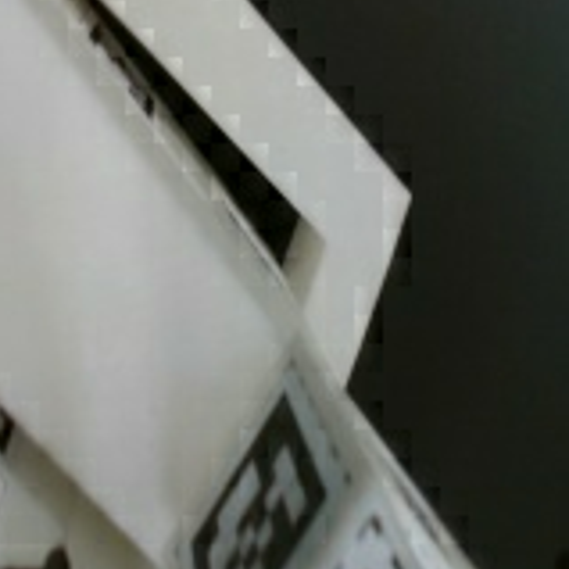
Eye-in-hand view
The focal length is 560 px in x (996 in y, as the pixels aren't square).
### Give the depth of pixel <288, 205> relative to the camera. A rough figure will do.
19 cm

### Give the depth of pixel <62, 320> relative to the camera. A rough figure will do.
8 cm

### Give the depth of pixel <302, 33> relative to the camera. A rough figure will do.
19 cm

